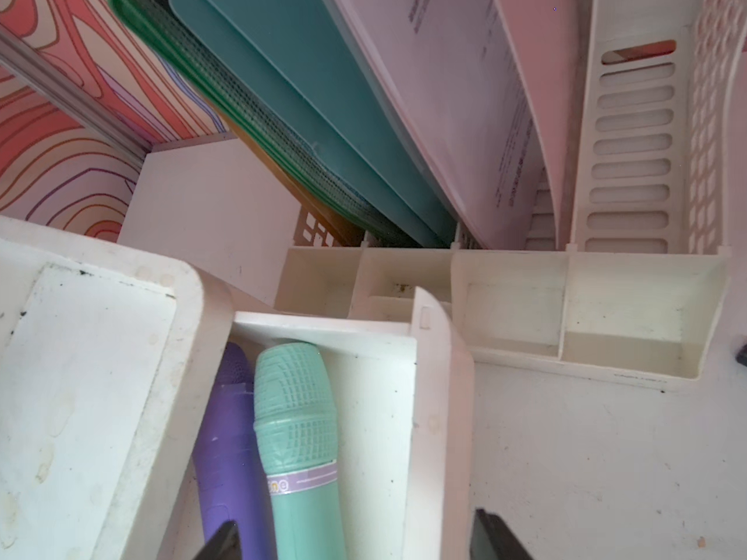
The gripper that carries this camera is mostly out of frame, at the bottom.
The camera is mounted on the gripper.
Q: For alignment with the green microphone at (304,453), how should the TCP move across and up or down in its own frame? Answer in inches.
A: 1.1 in to the left / 2.1 in down
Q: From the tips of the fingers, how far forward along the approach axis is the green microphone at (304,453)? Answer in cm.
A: Approx. 8.3 cm
